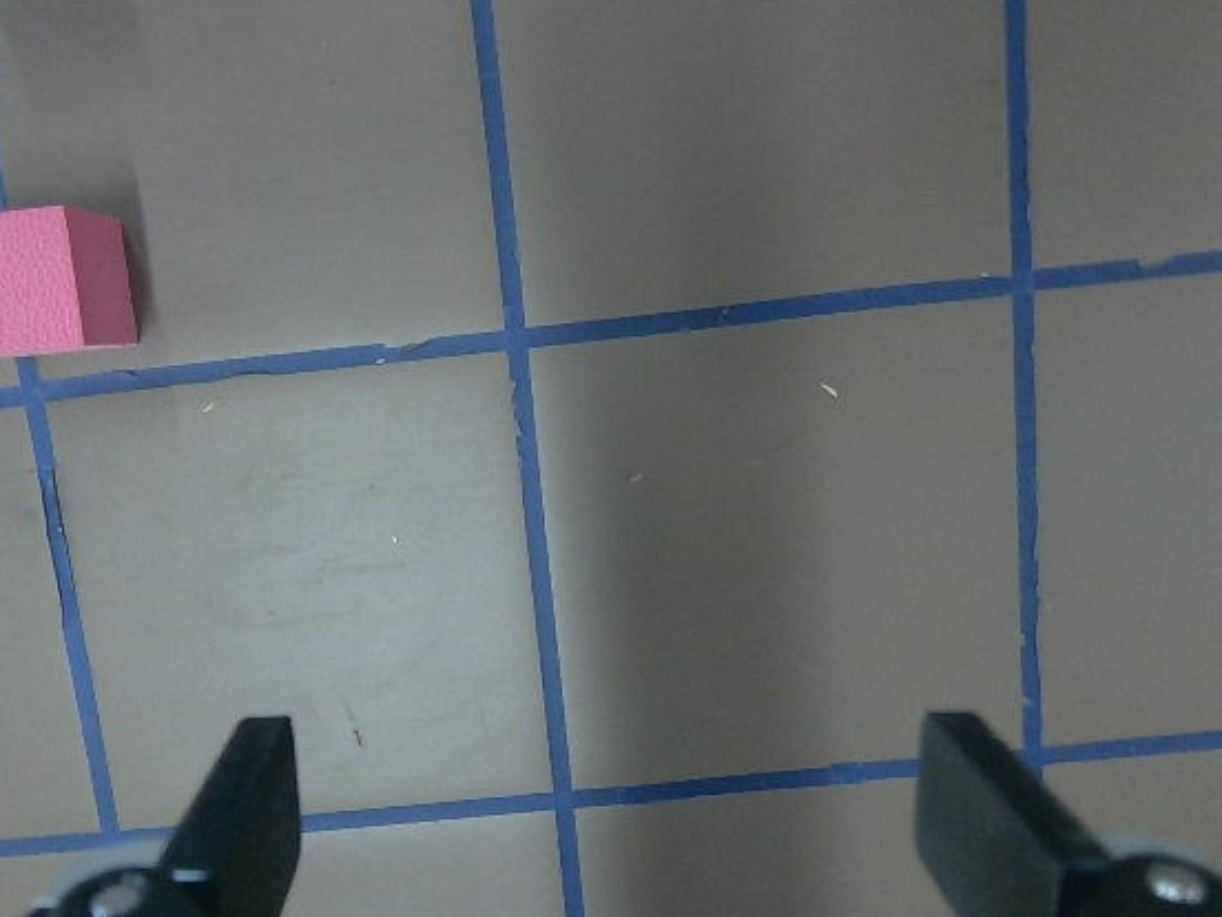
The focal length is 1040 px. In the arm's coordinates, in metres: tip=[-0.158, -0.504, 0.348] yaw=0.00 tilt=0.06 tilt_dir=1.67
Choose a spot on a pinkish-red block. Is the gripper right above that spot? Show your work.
Pinkish-red block: pixel (34, 282)
Spot straight below the gripper: (577, 453)
Offset right in the picture ≈ -0.232 m
Offset up in the picture ≈ 0.084 m
Picture right, in the arm's axes = (cos(yaw), sin(yaw)) = (cos(0.00), sin(0.00)) = (1.000, 0.000)
Picture up, in the arm's axes = (-sin(yaw), cos(yaw)) = (0.000, 1.000)
Move = offset right × picture right + offset up × picture up = -0.232 × (1.000, 0.000) + 0.084 × (0.000, 1.000) = (-0.232, 0.084) m
Target = tip + move = (-0.158, -0.504) + (-0.232, 0.084) = (-0.390, -0.420) m
Distance to move = √((-0.232)² + 0.084²) = 0.247 m
Lined up (within 0.02 m)? 0.247 ≥ 0.02, so no
